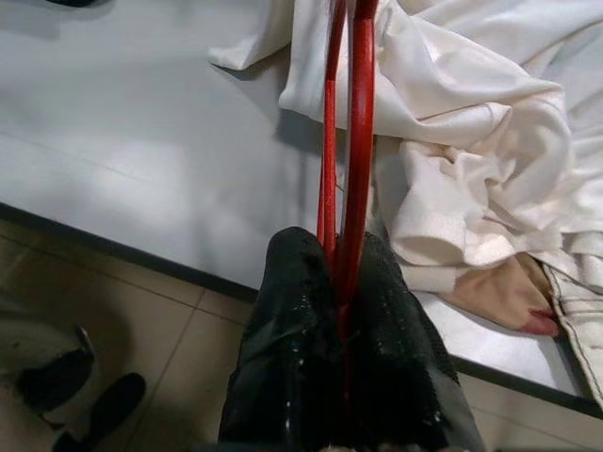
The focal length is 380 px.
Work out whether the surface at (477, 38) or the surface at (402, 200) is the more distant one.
the surface at (477, 38)

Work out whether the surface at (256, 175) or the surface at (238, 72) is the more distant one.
the surface at (238, 72)

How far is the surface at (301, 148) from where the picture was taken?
0.230 meters

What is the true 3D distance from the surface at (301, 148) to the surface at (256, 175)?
0.036 meters

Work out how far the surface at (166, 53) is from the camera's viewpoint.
0.259 meters

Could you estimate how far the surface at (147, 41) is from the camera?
0.261 meters

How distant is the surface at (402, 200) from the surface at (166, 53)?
0.193 meters

